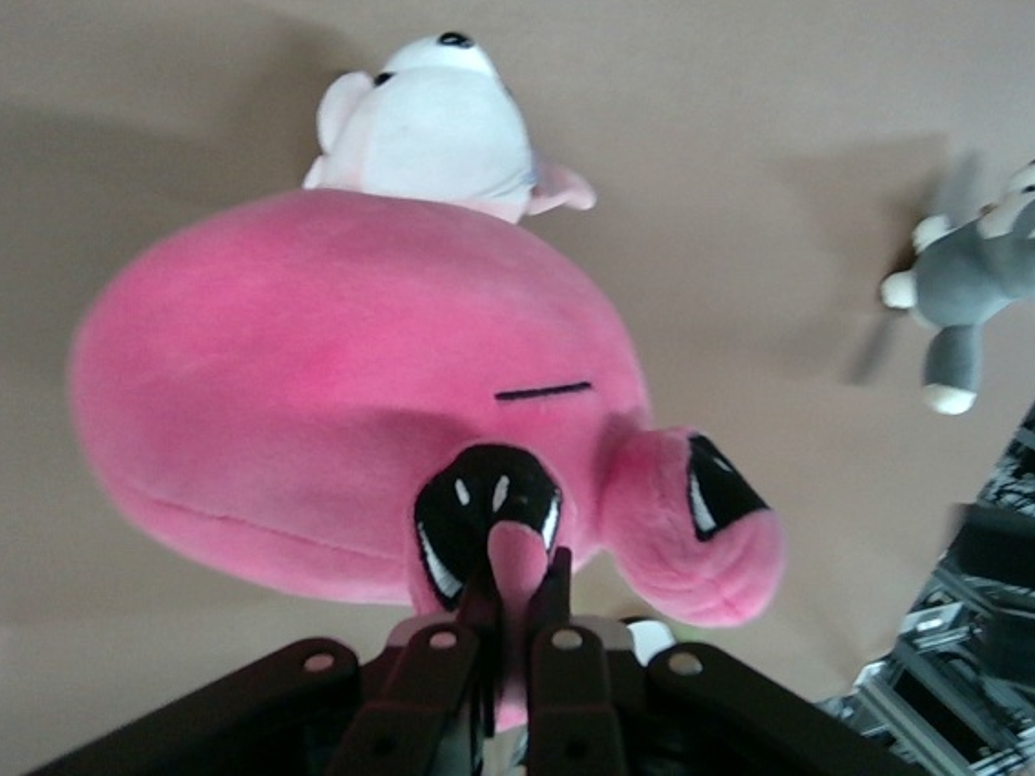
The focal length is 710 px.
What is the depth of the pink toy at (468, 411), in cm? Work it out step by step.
Actual size ≈ 16.5 cm
Opposite edges: (71, 361), (709, 442)
Size in pixels = √((709 - 71)² + (442 - 361)²) = 643 px
Depth = focal length · actual size / size in pixels = 710 · 16.5 / 643 = 18.2 cm
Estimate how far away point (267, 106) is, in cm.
42.2
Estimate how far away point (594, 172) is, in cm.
55.0
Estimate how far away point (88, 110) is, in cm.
38.1
